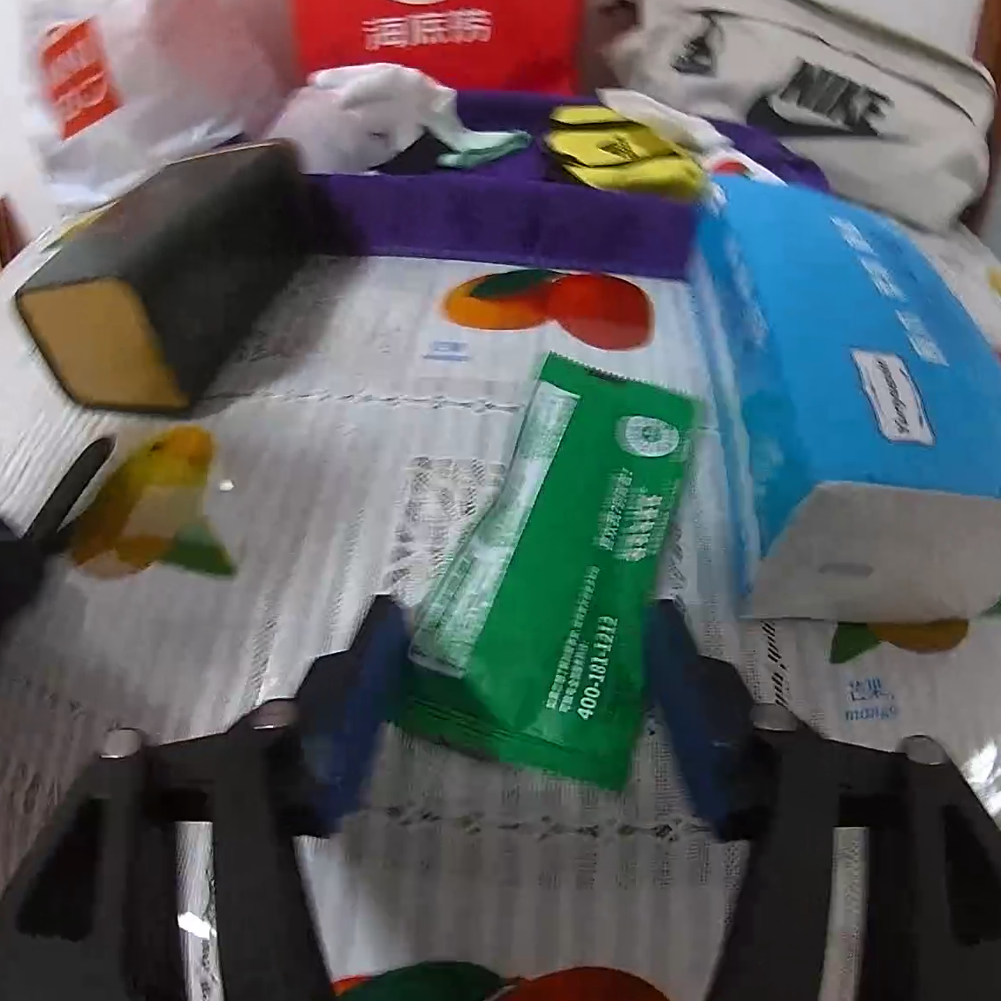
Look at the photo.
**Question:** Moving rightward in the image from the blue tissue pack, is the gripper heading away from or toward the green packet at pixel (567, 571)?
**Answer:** Away from.

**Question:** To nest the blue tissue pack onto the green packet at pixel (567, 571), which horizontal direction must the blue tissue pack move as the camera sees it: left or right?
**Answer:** Left.

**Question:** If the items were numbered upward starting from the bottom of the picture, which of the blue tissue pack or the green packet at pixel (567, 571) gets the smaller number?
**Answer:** The green packet.

